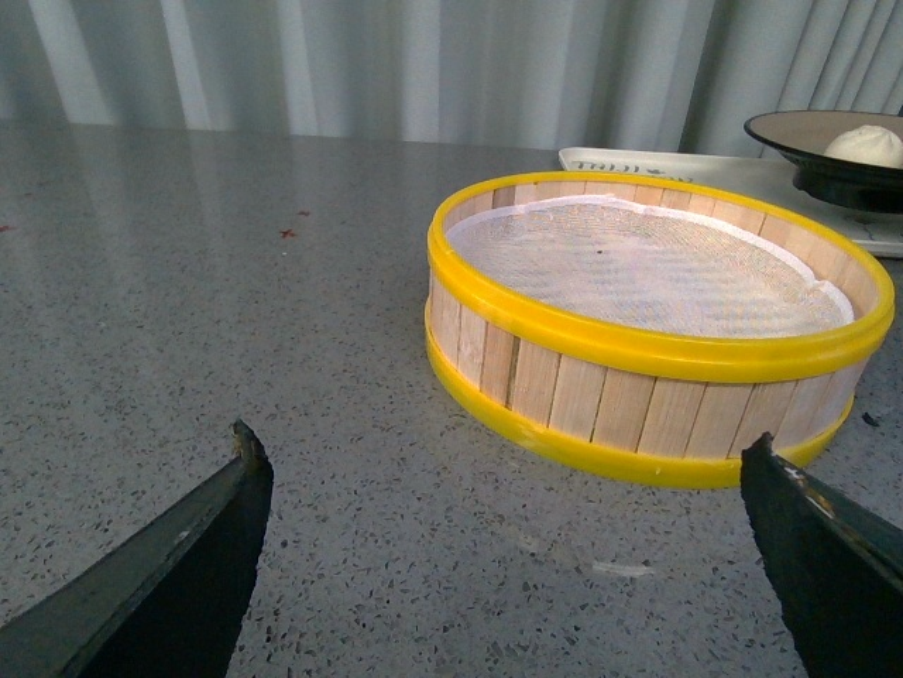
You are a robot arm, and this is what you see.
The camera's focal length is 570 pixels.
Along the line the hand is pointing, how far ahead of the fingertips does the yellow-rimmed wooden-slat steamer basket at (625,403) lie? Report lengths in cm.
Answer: About 9.1cm.
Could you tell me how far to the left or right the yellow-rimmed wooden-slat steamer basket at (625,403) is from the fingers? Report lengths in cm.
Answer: Right 5.5cm.
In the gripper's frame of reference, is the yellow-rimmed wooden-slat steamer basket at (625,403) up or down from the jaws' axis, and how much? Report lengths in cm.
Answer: Down 5.1cm.
